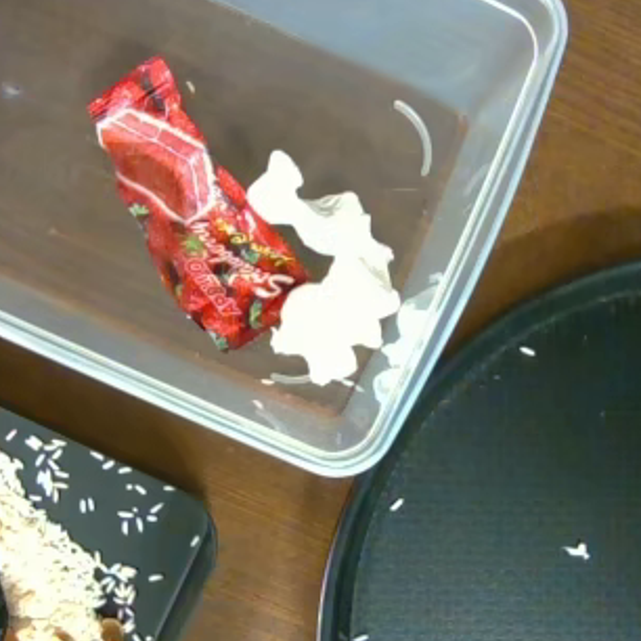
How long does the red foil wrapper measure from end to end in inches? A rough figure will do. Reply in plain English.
The maximum extent of the red foil wrapper is roughly 5 inches.
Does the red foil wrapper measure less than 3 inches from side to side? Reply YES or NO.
YES
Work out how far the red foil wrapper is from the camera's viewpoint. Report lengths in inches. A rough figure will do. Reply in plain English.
The camera sees the red foil wrapper at a depth of 12 inches.
